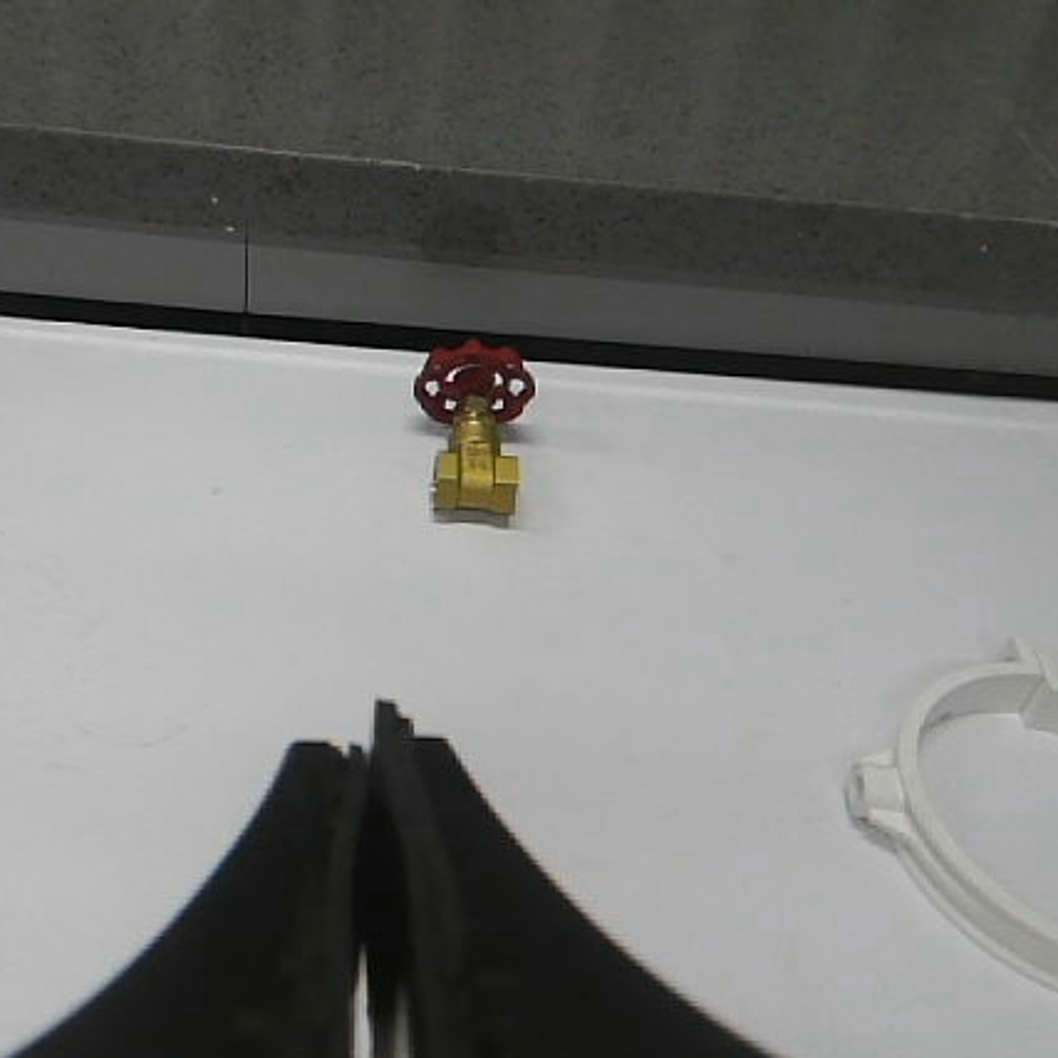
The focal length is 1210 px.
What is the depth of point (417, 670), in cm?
44.2
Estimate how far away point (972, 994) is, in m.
0.362
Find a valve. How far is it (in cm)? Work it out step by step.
Pixel: (474, 385)
Edge pixels: (464, 508), (478, 343)
Span in pixels = √((478 − 464)² + (508 − 343)²) = 166 px
Actual span ≈ 7.2 cm
Depth = focal length × actual span / span in pixels = 1210 × 7.2 / 166 = 52.5 cm
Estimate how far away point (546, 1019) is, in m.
0.071
